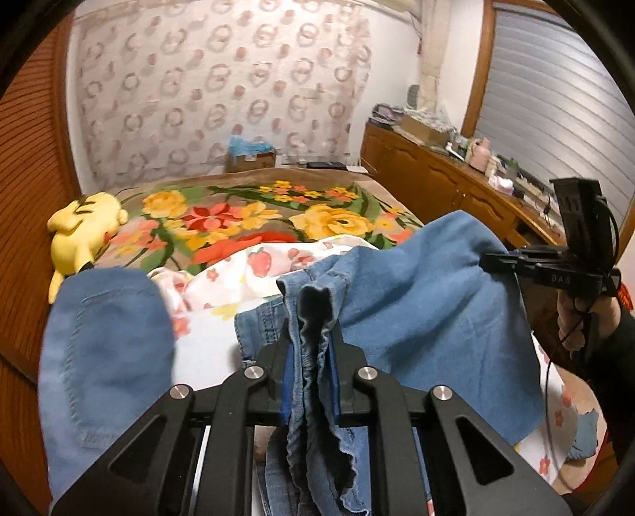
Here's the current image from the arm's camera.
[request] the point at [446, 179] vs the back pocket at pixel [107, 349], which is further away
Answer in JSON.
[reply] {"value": "point at [446, 179]"}
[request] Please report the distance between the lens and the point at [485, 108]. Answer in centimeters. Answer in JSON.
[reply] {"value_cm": 114.0}
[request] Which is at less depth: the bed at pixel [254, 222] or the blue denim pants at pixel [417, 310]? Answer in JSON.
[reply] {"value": "blue denim pants"}
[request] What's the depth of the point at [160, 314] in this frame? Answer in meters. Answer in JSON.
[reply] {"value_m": 0.187}
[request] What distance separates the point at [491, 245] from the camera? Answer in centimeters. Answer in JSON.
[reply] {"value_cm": 19.9}
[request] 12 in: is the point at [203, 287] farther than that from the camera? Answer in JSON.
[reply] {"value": true}
